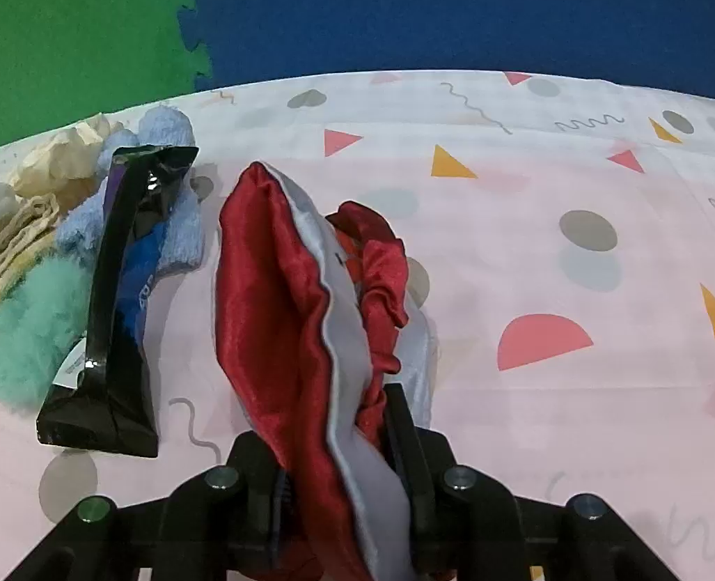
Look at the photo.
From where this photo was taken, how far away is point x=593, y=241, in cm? 18.1 cm
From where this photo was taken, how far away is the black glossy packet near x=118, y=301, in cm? 14.8 cm
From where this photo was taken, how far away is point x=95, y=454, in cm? 13.1 cm
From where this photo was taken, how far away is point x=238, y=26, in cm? 32.5 cm
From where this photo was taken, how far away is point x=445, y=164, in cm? 23.3 cm
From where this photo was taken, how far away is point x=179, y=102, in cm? 35.0 cm
